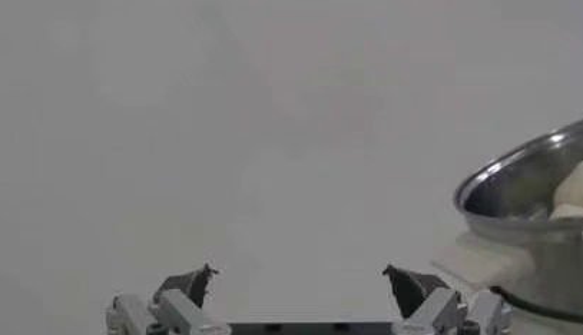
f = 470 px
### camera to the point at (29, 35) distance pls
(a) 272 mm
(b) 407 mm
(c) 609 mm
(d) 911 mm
c

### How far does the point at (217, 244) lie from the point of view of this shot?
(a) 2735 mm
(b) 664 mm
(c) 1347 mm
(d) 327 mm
b

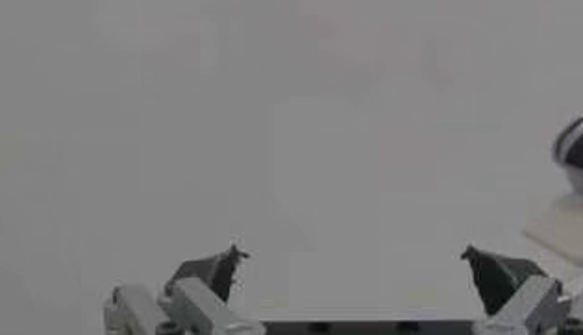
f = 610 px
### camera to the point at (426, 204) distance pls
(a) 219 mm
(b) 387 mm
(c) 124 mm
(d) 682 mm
d

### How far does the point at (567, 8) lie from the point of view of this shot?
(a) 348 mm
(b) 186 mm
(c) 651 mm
c

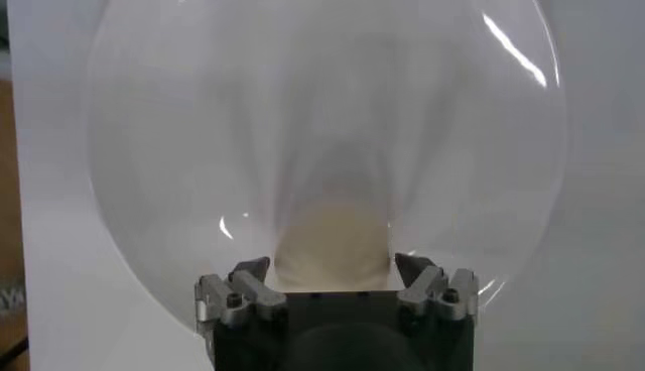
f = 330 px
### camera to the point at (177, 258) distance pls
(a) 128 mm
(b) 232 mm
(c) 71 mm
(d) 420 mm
b

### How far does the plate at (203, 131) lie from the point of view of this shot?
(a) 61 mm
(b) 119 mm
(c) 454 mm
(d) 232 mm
d

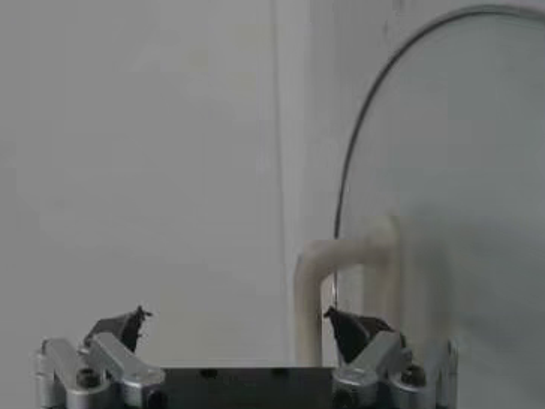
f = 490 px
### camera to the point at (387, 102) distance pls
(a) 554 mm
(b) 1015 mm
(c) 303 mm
c

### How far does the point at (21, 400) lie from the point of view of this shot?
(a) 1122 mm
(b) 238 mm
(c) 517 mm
c

